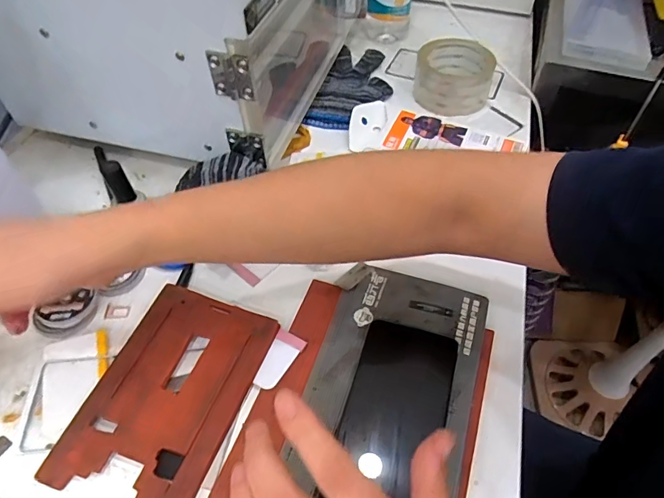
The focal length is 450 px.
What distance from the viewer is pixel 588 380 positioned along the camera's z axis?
3.370 feet

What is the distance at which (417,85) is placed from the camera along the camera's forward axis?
0.596 meters

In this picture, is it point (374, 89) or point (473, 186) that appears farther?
point (374, 89)

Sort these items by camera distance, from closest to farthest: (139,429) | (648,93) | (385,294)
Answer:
(139,429) → (385,294) → (648,93)

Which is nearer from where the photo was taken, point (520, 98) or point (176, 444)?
point (176, 444)

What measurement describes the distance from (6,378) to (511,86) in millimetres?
642

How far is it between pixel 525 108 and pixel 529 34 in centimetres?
17.9

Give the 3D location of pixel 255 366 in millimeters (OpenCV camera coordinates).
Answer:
(-61, 95, 367)

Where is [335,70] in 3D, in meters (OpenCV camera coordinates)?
(0.007, -0.244, 0.634)

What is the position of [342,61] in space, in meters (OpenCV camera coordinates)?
(0.017, -0.263, 0.653)

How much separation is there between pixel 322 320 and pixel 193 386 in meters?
0.115

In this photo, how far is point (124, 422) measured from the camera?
344 millimetres

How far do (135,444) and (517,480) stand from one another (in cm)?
28.0

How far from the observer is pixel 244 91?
40.8 centimetres

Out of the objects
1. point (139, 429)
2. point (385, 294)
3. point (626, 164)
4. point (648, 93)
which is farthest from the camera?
point (648, 93)

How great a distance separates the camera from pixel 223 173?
0.447 meters

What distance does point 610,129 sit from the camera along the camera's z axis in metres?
0.607

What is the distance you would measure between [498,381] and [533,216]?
16.0 cm

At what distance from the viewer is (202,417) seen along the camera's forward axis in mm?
344

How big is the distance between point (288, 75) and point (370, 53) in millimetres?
129

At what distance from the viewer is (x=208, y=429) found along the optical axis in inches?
13.27

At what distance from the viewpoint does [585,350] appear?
1112 millimetres
